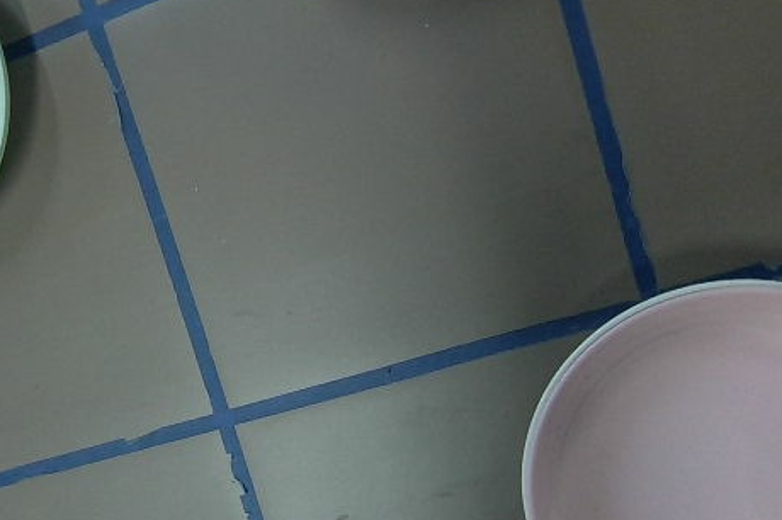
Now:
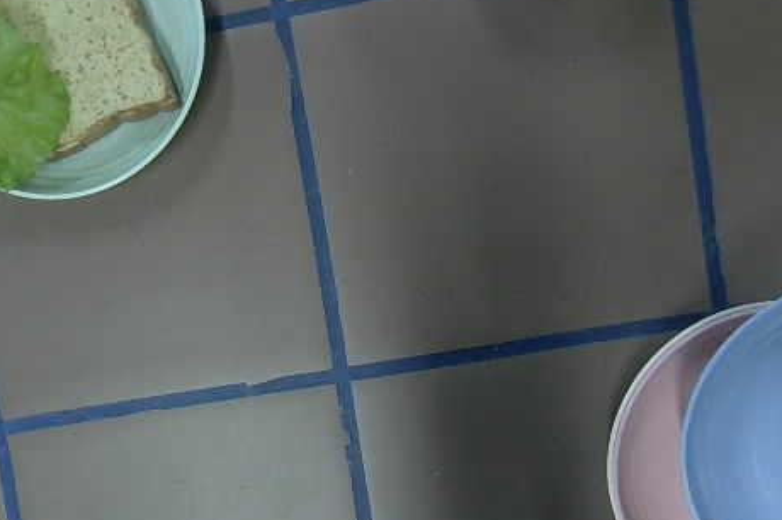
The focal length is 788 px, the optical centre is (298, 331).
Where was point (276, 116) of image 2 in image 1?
[107, 139]
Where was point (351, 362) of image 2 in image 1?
[231, 404]
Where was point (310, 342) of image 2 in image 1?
[184, 387]
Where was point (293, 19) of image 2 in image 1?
[107, 25]
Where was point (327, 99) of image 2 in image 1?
[158, 111]
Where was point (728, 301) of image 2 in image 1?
[659, 285]
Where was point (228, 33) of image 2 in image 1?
[41, 53]
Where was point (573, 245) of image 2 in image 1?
[461, 240]
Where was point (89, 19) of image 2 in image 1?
out of view
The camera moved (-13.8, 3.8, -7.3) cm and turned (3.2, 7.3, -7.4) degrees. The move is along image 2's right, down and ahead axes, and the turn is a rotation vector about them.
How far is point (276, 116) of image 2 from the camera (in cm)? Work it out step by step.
Match in image 1: (107, 139)
Lens distortion: small
Without the rotation = (107, 139) rotated by (-3.2, -7.3, 7.4) degrees = (25, 149)
Shift in x = 25 - 276 = -251 px
Pixels from centre = 25 - 298 = -273 px
Depth = (focal length * move right - pixels from centre * move ahead) / shift = (788 * (-13.8) - (-273) * (-7.3)) / (-251) = (-10874.4 - 1992.9) / (-251) = -12867.3 / (-251) = 51.3 cm
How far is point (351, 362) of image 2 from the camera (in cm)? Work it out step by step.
Match in image 1: (231, 404)
Lens distortion: small
Without the rotation = (231, 404) rotated by (-3.2, -7.3, 7.4) degrees = (116, 434)
Shift in x = 116 - 351 = -235 px
Pixels from centre = 116 - 298 = -182 px
Depth = (focal length * move right - pixels from centre * move ahead) / shift = (788 * (-13.8) - (-182) * (-7.3)) / (-235) = (-10874.4 - 1328.6) / (-235) = -12203 / (-235) = 51.9 cm
